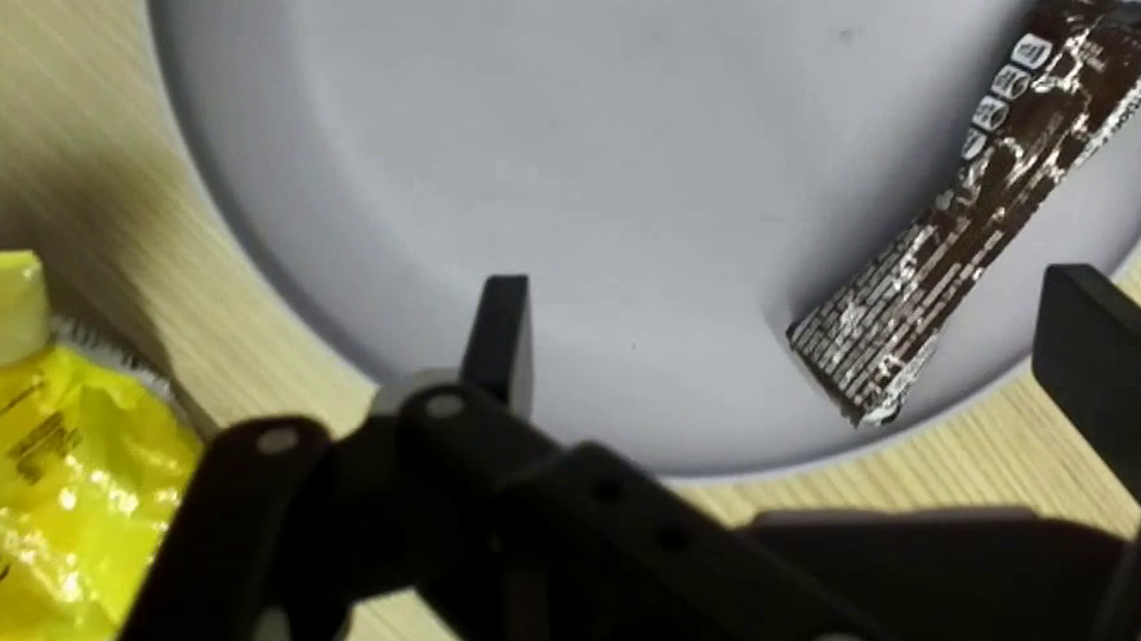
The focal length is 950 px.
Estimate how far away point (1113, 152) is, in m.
0.24
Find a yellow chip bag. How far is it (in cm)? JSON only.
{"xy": [32, 444], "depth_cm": 26.2}
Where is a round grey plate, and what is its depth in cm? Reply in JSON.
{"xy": [575, 69], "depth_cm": 25.0}
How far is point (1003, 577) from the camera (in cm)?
9.0
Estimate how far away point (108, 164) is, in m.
0.28
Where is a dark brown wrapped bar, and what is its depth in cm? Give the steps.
Pixel: (998, 186)
Edges: (820, 383), (1136, 2)
Size in the image = √((1136 − 820)² + (383 − 2)²) = 495 px
Actual size ≈ 12.5 cm
Depth = focal length × actual size ÷ size in the image = 950 × 12.5 ÷ 495 = 24.0 cm
